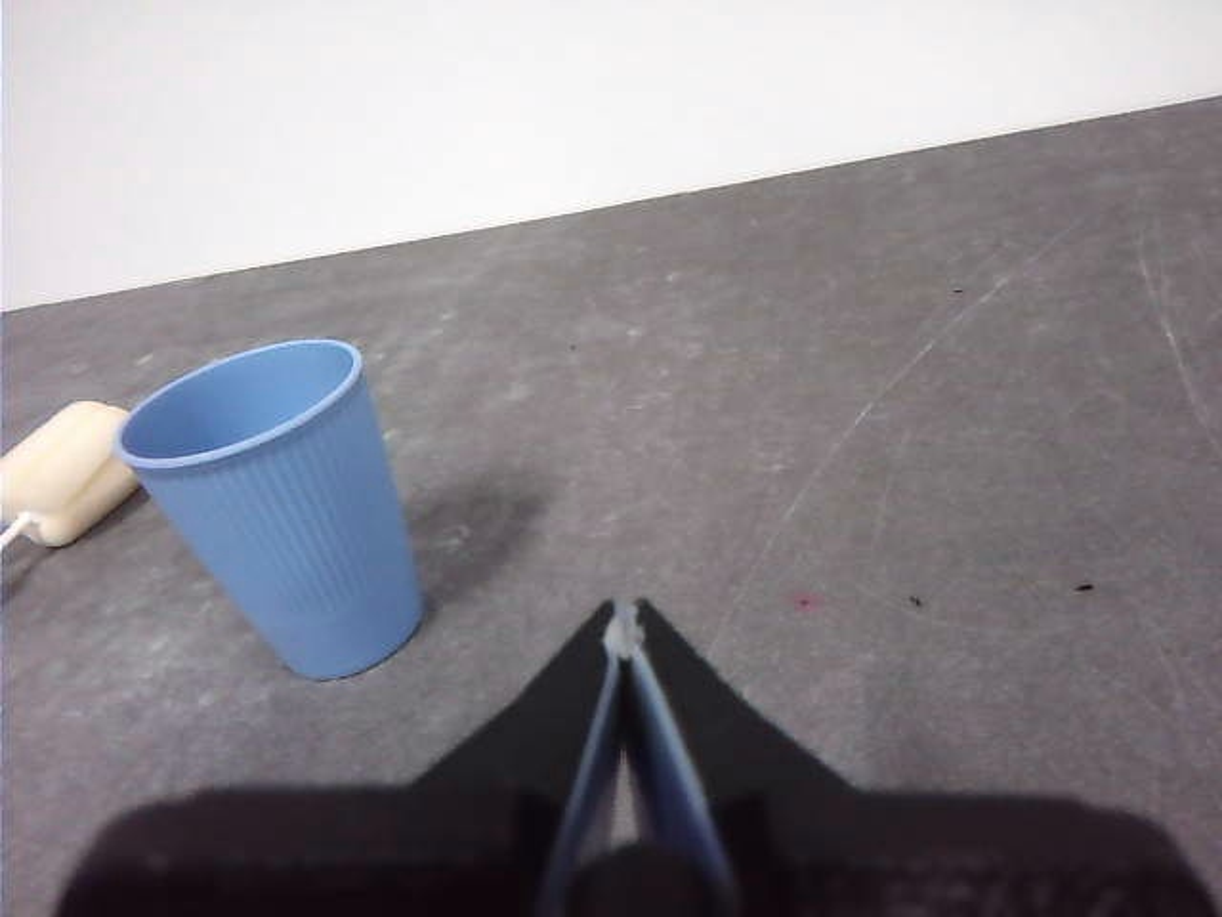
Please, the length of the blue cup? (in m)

0.120

